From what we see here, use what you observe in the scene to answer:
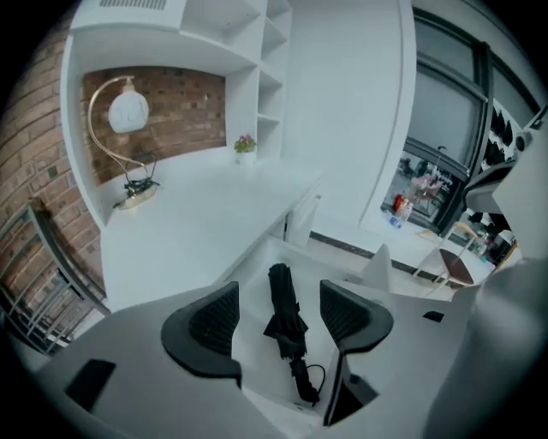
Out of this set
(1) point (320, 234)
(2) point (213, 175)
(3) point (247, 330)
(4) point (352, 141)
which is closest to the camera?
(3) point (247, 330)

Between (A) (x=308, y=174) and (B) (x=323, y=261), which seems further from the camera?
(A) (x=308, y=174)

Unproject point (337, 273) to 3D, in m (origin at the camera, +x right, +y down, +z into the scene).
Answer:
(0.166, 0.147, 0.316)

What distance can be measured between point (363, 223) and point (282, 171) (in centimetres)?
80.2

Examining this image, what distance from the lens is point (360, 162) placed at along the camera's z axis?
74.4 centimetres

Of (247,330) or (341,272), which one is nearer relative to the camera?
(247,330)

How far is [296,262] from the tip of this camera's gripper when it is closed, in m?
0.278

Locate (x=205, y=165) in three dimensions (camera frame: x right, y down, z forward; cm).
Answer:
(-35.2, -26.8, 57.4)

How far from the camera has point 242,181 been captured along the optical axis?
43.5cm

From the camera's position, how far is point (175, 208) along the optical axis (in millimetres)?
272

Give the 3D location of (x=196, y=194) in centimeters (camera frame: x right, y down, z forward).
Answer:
(-23.2, -7.4, 33.8)

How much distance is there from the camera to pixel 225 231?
0.753 feet

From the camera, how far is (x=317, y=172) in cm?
61.6

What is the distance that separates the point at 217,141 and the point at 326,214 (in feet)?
3.220

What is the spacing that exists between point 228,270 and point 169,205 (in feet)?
0.860

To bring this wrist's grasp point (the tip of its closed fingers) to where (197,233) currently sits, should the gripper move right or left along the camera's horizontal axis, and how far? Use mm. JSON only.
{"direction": "left", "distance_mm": 153}

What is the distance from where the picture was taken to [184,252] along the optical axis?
179 millimetres

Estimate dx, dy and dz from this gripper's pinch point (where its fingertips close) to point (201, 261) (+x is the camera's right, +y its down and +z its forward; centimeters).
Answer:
(-11.8, 0.9, 6.0)

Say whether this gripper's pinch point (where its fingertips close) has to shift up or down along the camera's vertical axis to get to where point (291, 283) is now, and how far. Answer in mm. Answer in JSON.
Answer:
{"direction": "down", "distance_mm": 105}

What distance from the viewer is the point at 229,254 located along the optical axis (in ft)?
0.618

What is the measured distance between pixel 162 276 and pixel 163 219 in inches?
6.09

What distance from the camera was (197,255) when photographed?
179 mm

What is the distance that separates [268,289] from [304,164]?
0.710m

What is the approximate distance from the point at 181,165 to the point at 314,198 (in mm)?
644

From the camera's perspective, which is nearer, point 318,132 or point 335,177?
point 318,132

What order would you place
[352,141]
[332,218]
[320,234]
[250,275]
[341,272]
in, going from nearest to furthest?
1. [341,272]
2. [250,275]
3. [352,141]
4. [332,218]
5. [320,234]

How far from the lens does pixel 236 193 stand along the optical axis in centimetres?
35.6
